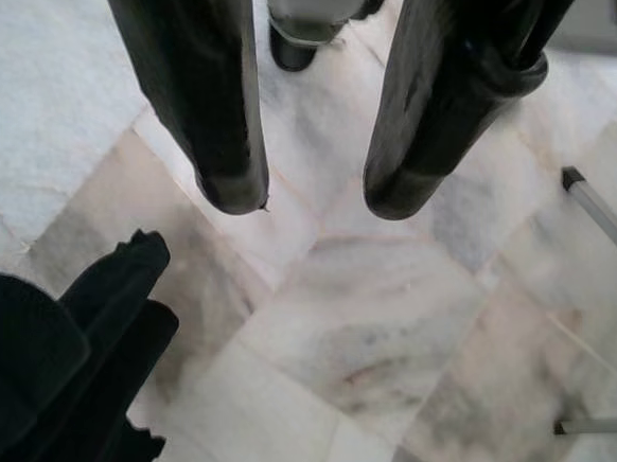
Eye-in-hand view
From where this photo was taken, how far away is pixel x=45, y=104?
~57.5 cm.
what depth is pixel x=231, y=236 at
~62.7 cm.
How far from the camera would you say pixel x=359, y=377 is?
~68.9 cm.
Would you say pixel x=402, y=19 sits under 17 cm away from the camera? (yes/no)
Yes.
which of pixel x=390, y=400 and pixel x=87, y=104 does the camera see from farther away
Pixel x=390, y=400.
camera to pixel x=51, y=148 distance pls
~58.2 cm.
